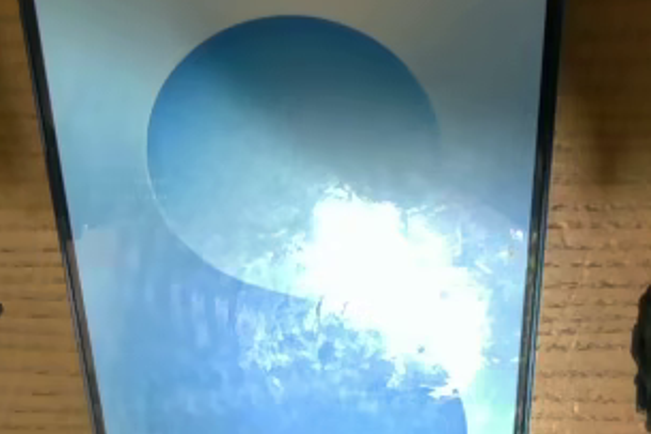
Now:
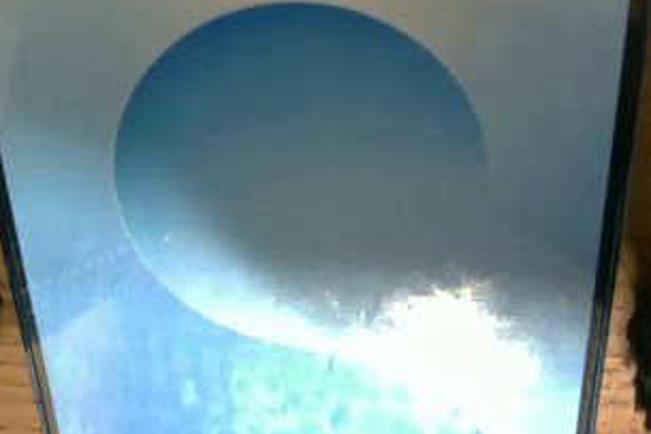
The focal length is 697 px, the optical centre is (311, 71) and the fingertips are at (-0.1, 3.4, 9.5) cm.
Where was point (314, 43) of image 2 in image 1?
[305, 48]
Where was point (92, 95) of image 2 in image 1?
[131, 88]
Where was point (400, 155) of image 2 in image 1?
[373, 136]
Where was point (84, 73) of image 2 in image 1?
[125, 70]
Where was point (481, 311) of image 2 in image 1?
[437, 263]
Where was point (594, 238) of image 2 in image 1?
[530, 203]
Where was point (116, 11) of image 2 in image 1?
[151, 22]
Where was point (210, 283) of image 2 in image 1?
[221, 241]
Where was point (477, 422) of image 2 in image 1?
[437, 357]
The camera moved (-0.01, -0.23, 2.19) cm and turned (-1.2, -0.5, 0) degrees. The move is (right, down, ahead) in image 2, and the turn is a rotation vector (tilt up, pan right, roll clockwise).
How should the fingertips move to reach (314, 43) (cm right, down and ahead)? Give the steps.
Match in image 1: (305, 48)
Lens distortion: small
With the camera's turn undone = (305, 48) rotated by (1.2, 0.5, 0) degrees = (311, 33)
Parallax in y = 33 - 43 = -10 px
Pixels from centre = 33 - 71 = -38 px
Depth = (focal length * move down - pixels from centre * move ahead) / parallax = (697 * (-0.23) - (-38) * 2.19) / (-10) = (-160.31 - (-83.22)) / (-10) = -77.09 / (-10) = 7.7 cm
Right of the camera = (x - centre x) * depth / focal length = (314 - 311) * 7.7 / 697 = 0.0 cm
Down from the camera = (y - centre y) * depth / focal length = (43 - 71) * 7.7 / 697 = -0.3 cm
From the fingertips = (right, down, depth) - fingertips = (0.0, -0.3, 7.7) - (-0.1, 3.4, 9.5) = (0.1, -3.7, -1.8) cm
Would the fingertips close on that exact spot? no
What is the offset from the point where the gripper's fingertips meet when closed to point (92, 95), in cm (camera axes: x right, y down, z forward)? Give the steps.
Match in image 1: (131, 88)
Lens distortion: small
With the camera's turn undone = (131, 88) rotated by (1.2, 0.5, 0) degrees = (138, 73)
Parallax in x = 138 - 92 = 46 px
Pixels from centre = 138 - 311 = -173 px
Depth = (focal length * move right - pixels from centre * move ahead) / parallax = (697 * (-0.01) - (-173) * 2.19) / 46 = (-6.97 - (-378.87)) / 46 = 371.9 / 46 = 8.1 cm
Right of the camera = (x - centre x) * depth / focal length = (92 - 311) * 8.1 / 697 = -2.5 cm
Down from the camera = (y - centre y) * depth / focal length = (95 - 71) * 8.1 / 697 = 0.3 cm
From the fingertips = (right, down, depth) - fingertips = (-2.5, 0.3, 8.1) - (-0.1, 3.4, 9.5) = (-2.4, -3.1, -1.4) cm
Would the fingertips close on that exact spot? no
